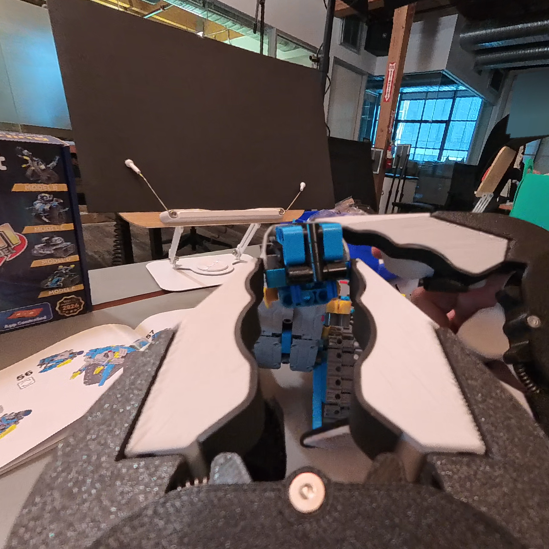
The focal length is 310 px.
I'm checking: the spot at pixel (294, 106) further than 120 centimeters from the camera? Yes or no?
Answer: no
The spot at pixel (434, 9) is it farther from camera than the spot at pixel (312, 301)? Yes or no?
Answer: yes
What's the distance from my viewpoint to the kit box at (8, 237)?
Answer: ~39 centimeters
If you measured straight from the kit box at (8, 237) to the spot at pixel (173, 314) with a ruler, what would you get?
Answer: ~19 centimeters
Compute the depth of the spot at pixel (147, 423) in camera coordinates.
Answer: ~7 centimeters
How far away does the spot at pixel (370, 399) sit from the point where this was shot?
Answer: ~7 centimeters
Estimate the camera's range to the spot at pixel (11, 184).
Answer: ~37 centimeters
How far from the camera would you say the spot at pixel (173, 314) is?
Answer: ~46 centimeters
